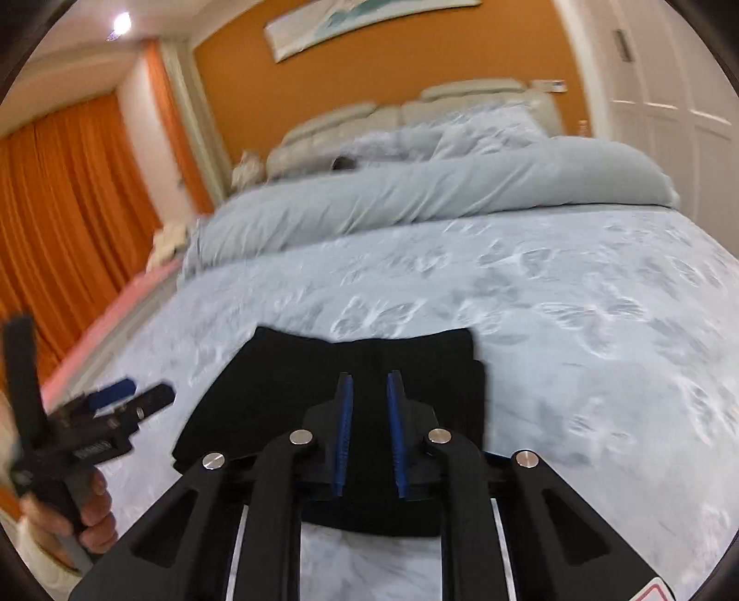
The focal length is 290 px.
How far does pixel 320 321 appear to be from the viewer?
1.529 feet

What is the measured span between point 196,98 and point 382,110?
1583 millimetres

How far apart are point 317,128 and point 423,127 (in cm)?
84.3

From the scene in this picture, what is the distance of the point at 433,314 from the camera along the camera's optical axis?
1.295ft

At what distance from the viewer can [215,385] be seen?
1.002ft

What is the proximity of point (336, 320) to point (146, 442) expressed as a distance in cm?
39.4

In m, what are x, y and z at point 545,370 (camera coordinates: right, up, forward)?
(0.183, -0.063, 0.257)

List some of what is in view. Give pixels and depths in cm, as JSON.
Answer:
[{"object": "pants", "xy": [276, 383], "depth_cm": 28.9}]

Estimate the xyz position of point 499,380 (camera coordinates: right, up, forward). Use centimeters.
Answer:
(13.2, -7.2, 27.1)

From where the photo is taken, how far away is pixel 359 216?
0.778 m

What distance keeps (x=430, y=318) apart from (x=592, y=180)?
579 mm

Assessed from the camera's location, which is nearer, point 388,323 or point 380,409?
point 380,409

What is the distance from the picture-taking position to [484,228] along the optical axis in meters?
0.586

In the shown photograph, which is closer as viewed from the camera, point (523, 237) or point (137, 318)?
point (523, 237)

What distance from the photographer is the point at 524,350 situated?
0.952ft

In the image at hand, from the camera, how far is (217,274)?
93.3 cm

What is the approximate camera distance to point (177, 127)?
1372 mm
